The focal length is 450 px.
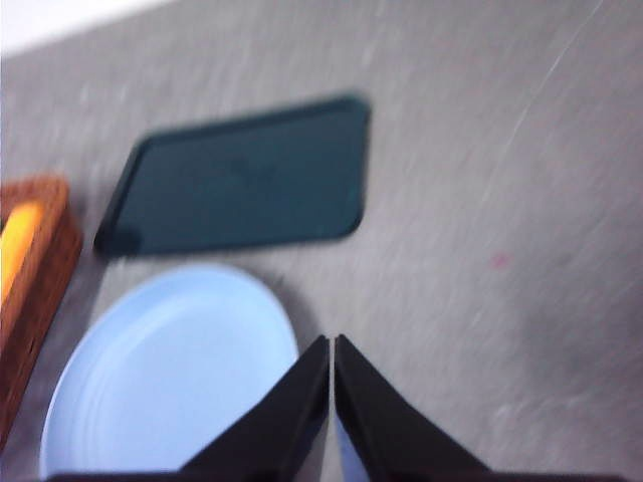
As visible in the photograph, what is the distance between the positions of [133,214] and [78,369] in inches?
6.23

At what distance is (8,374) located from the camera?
0.36 meters

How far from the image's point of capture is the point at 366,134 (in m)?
0.40

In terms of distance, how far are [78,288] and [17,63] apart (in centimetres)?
56.8

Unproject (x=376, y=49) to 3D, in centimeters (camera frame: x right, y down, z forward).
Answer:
(4.6, -19.0, 45.5)

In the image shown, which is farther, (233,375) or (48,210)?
(48,210)

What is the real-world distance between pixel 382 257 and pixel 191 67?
38.0cm

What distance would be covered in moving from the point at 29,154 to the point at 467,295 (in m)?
0.57

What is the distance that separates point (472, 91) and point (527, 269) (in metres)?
0.17

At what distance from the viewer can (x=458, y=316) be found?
290 mm

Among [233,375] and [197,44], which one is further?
[197,44]

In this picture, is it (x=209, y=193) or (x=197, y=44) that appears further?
(x=197, y=44)

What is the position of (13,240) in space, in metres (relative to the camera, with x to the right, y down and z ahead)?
(-0.275, 0.001, 0.396)

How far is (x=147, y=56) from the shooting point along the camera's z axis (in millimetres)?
614

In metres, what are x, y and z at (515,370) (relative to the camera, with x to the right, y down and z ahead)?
(0.107, 0.075, 0.263)

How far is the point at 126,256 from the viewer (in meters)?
0.42

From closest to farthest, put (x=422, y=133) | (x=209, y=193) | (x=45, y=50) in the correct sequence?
(x=422, y=133) → (x=209, y=193) → (x=45, y=50)

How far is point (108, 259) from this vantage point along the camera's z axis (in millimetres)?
428

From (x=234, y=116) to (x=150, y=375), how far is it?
0.26 metres

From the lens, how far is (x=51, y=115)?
620 millimetres

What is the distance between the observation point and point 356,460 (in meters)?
0.08

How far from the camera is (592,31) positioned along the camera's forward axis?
374mm

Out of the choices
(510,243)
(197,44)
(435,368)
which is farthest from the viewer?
(197,44)
